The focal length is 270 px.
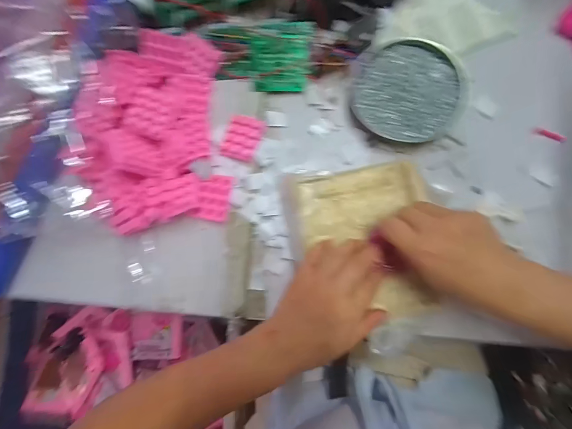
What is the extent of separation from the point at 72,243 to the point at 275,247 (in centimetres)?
32.1

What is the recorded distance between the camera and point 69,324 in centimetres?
72.0

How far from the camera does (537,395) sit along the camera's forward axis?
0.571 m

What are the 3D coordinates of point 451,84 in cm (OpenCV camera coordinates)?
(20.7, -16.3, 33.8)

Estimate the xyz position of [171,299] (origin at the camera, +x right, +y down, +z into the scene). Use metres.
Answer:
(-0.148, 0.110, 0.350)

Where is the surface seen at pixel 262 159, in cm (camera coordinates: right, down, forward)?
(-3.1, -7.3, 35.9)

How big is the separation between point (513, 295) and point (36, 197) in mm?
547

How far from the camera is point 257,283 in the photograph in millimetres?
348

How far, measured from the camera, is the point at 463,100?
0.332 meters

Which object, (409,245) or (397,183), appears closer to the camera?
(409,245)

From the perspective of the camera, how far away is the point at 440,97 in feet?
1.112

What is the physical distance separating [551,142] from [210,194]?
16.78 inches

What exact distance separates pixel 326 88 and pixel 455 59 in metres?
0.164

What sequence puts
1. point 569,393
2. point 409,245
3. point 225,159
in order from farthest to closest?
point 569,393 → point 225,159 → point 409,245

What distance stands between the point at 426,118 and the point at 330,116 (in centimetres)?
12.0

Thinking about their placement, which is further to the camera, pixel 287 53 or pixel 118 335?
pixel 118 335

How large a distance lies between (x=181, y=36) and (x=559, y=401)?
3.200 ft

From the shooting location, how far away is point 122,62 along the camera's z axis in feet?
1.096

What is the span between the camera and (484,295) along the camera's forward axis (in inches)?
9.34

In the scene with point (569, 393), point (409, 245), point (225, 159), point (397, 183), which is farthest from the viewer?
point (569, 393)

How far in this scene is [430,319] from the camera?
30.8cm

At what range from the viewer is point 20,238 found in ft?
1.197

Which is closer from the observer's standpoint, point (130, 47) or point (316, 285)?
point (316, 285)
